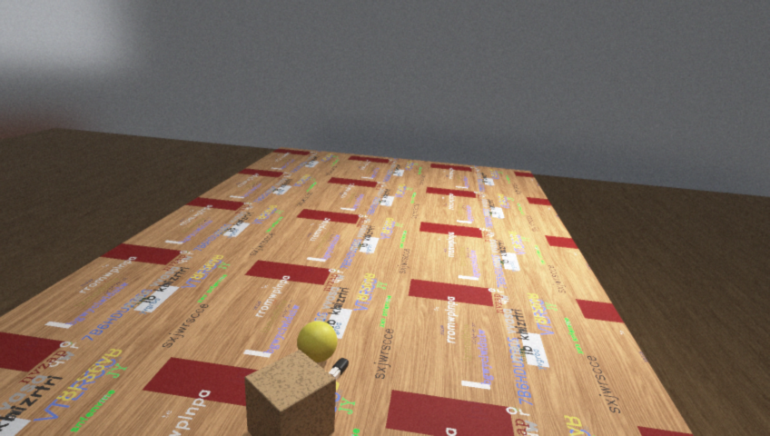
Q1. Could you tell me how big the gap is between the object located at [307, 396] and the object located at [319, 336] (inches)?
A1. 2.2

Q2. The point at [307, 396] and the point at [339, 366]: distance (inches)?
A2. 5.8

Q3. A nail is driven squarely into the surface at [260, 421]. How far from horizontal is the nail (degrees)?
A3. 0

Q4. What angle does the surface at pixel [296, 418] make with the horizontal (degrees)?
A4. 90

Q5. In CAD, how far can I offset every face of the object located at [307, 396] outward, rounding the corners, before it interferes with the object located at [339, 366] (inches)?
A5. 2.0

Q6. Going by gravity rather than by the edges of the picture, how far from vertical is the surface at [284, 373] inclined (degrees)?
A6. 90

